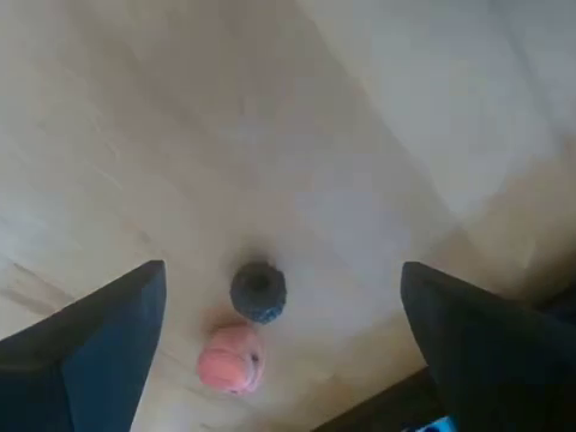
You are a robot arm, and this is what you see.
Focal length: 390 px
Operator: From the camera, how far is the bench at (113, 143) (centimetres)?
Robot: about 12.8 centimetres
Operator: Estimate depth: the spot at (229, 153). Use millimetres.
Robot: about 136 millimetres
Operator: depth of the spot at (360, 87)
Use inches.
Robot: about 5.2 inches
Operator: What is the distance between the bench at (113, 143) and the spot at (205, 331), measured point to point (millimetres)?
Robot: about 95 millimetres
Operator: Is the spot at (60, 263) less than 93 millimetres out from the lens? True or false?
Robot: false
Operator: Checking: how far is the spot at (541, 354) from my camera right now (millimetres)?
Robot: about 64 millimetres
